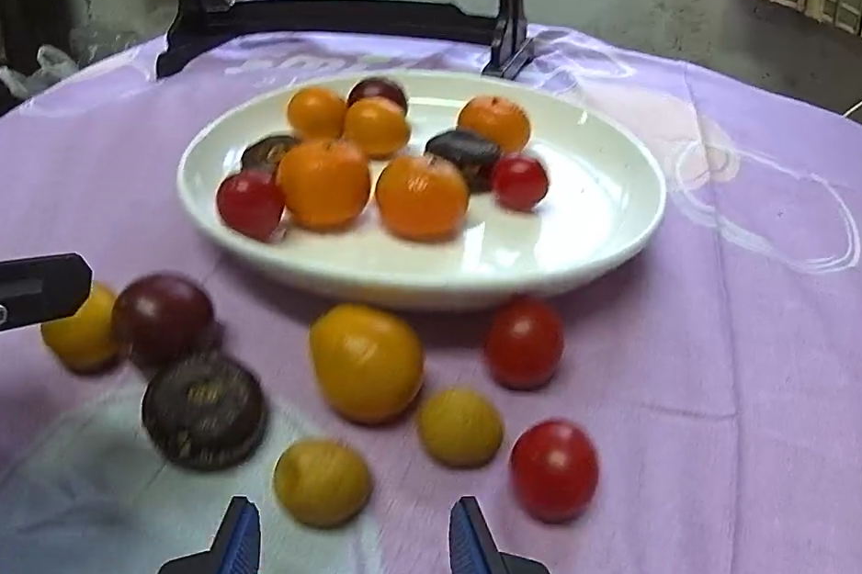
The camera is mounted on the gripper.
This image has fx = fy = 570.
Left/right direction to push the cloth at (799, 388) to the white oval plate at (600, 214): left.
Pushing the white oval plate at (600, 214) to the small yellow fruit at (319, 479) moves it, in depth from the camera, closer
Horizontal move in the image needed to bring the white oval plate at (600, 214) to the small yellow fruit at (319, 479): left.
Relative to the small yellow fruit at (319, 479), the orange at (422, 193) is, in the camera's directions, 4.0 cm right, 11.1 cm up and 8.1 cm forward.
